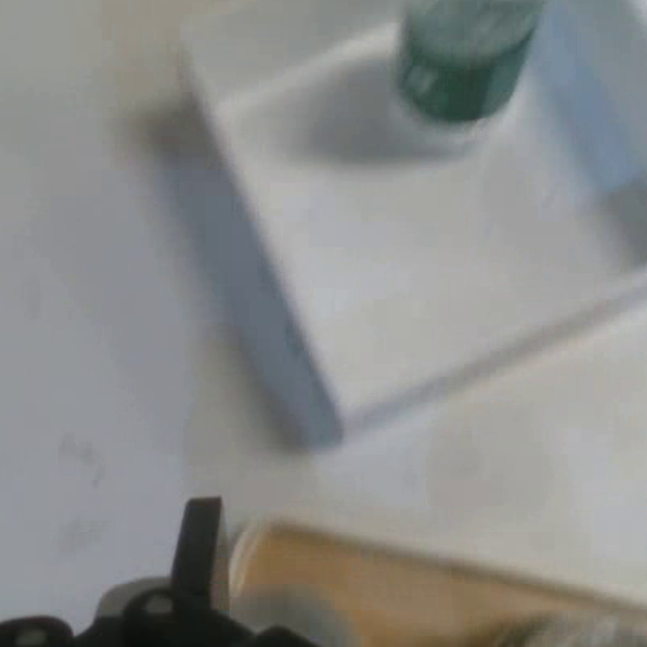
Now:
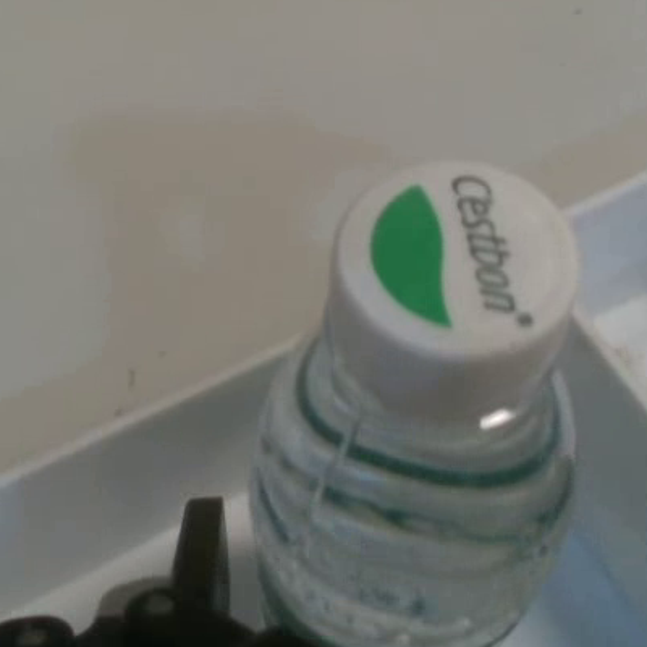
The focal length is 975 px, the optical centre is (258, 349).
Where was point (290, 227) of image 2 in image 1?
out of view
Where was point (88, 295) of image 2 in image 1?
out of view
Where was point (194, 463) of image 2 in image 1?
out of view
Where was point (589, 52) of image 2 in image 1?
out of view
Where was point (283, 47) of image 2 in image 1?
out of view
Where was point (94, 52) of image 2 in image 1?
out of view
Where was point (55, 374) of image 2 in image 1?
out of view
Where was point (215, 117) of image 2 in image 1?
out of view
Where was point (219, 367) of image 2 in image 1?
out of view
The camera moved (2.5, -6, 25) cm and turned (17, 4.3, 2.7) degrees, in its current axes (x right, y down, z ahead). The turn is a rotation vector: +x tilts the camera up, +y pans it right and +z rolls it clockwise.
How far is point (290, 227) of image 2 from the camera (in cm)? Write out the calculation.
Same point in image 1: out of view, so can't triangulate
Depth by eye ≈ 36.0 cm
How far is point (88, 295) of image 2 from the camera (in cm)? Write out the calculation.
Same point in image 1: out of view, so can't triangulate
Depth by eye ≈ 34.8 cm
